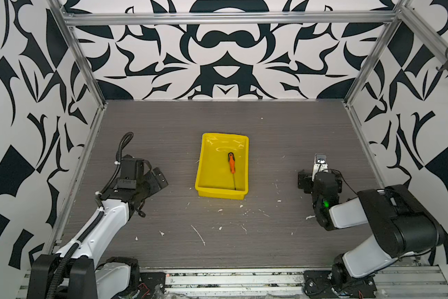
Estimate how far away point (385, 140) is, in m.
1.028
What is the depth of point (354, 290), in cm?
69.0
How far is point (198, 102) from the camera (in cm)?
126.2
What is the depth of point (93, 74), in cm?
115.7
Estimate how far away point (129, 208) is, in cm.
61.3
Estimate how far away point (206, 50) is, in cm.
108.3
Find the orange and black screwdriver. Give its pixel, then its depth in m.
(231, 157), 1.009 m
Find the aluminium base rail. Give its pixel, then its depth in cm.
(402, 283), 76.6 cm
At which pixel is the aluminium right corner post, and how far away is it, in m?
(385, 36), 0.996 m
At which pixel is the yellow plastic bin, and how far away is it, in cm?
(214, 179), 98.9 cm
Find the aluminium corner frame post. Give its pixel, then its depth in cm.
(83, 64), 109.4 cm
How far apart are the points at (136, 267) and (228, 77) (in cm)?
82.1
